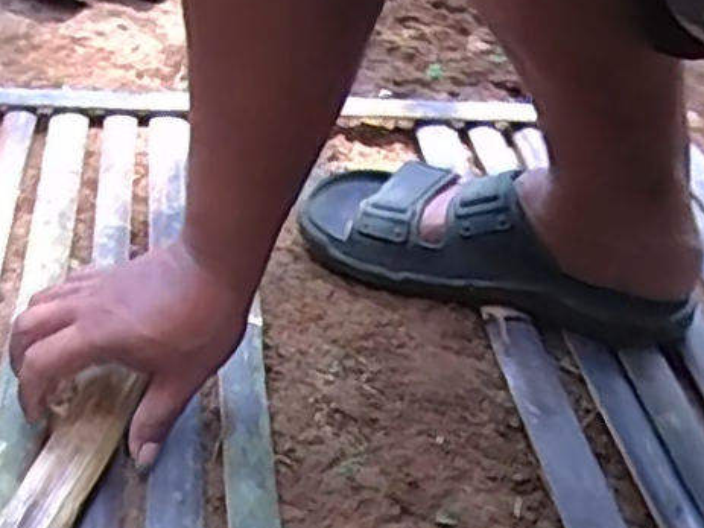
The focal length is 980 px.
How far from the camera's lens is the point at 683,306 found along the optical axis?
0.737 m

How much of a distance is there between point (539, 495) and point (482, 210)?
0.201 metres

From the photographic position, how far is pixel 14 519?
1.603 feet

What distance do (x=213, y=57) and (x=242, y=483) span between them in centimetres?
24.0

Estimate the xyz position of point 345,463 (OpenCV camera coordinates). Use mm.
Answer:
(-6, 123, 606)

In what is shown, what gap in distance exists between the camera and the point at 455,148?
3.013 feet

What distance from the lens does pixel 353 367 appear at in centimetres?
67.8

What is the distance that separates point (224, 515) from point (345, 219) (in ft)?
0.883

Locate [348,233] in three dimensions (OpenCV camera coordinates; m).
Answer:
(-0.005, -0.022, 0.736)

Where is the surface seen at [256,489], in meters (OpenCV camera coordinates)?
(-0.056, 0.129, 0.556)

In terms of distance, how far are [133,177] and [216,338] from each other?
11.96 inches

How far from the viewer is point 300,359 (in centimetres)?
67.5

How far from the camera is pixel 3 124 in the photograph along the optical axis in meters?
0.833

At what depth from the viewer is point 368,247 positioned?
0.731m

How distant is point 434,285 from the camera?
747 mm

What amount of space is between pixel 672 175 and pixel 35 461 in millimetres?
439

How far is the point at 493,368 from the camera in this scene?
0.700 meters

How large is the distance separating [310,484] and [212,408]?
7.9 centimetres
